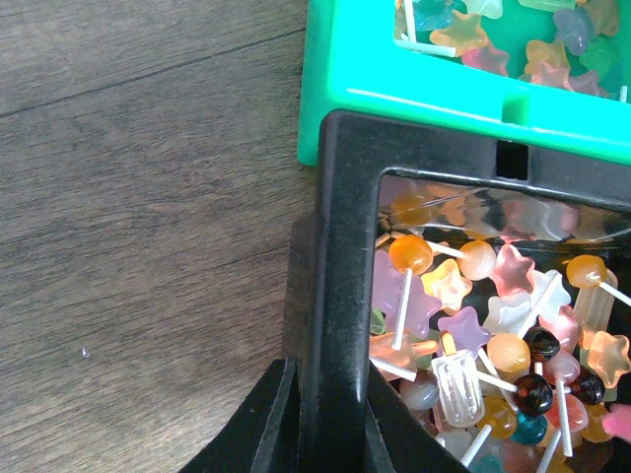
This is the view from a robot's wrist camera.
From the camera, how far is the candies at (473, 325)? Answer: 14.0 cm
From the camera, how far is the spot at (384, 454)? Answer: 5.4 cm
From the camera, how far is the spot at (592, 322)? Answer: 15.4 cm
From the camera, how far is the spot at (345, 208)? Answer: 6.3 cm
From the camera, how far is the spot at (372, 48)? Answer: 6.7 cm
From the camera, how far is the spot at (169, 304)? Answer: 12.8 cm
